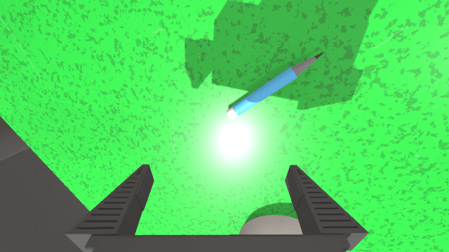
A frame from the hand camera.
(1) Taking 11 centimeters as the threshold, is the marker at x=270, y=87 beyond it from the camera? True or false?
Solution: True
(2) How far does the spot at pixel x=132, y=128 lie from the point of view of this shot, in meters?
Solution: The camera is 0.228 meters from the spot at pixel x=132, y=128.
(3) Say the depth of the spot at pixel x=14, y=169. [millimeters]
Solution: Around 1538 millimeters.
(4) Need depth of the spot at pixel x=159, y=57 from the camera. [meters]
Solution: It's 0.184 meters away.
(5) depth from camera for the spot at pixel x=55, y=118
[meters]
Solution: Depth: 0.246 meters.
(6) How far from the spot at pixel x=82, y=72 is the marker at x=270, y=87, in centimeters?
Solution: About 20.4 centimeters.
